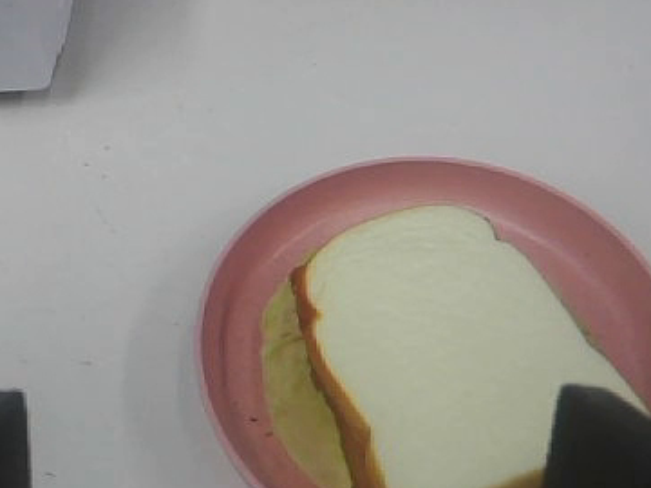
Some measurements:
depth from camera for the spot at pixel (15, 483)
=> 11.3 centimeters
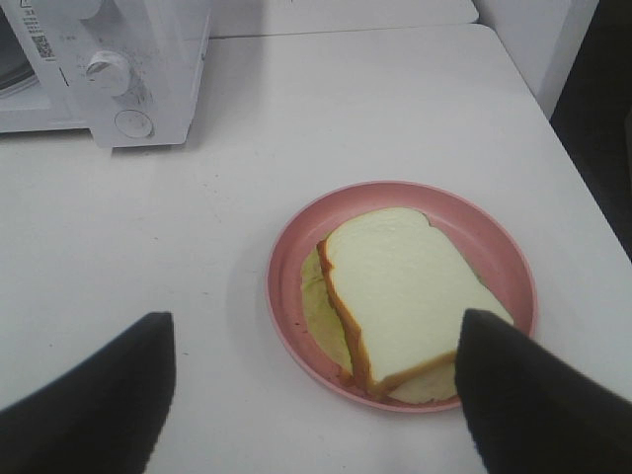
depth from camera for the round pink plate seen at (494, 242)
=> 41.7 centimeters
